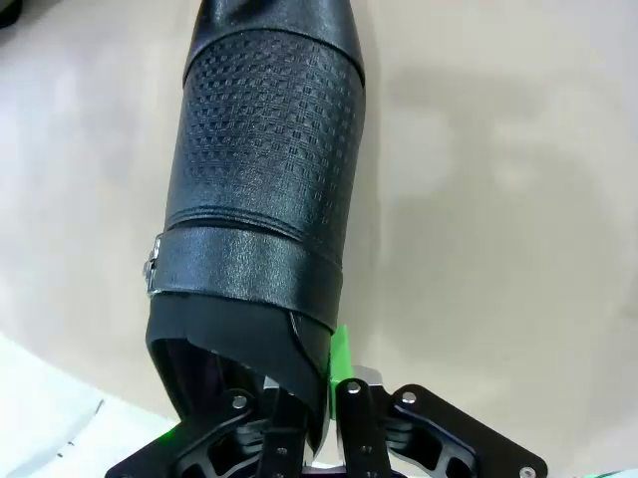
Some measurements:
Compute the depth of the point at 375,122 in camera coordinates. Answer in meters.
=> Roughly 0.163m
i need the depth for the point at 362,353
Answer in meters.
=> Roughly 0.210m
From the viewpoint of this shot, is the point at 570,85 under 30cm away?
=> Yes
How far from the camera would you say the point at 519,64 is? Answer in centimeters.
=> Roughly 13.3cm
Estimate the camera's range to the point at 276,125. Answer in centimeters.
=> Roughly 10.3cm
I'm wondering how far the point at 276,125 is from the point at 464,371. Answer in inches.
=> Roughly 6.9in
